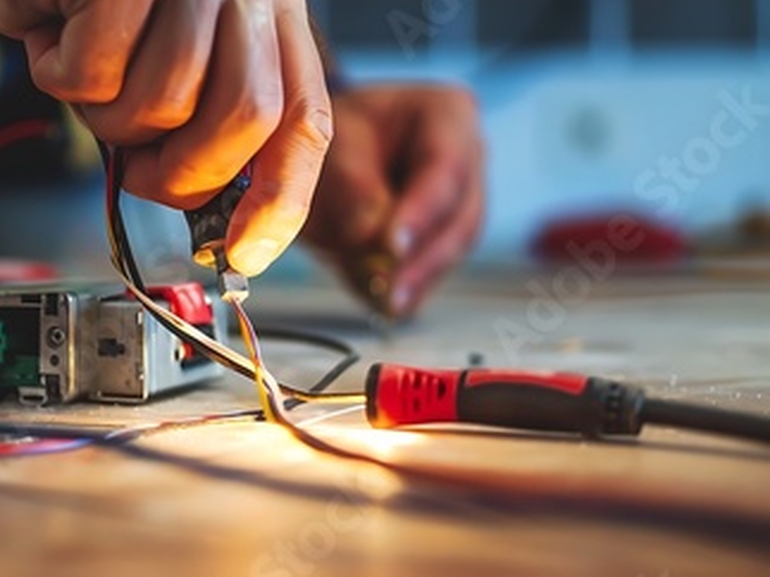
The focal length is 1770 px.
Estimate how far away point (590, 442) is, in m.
0.575
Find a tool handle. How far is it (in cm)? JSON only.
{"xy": [501, 399], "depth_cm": 58.0}
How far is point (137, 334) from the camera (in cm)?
63.8
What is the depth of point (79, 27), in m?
0.584
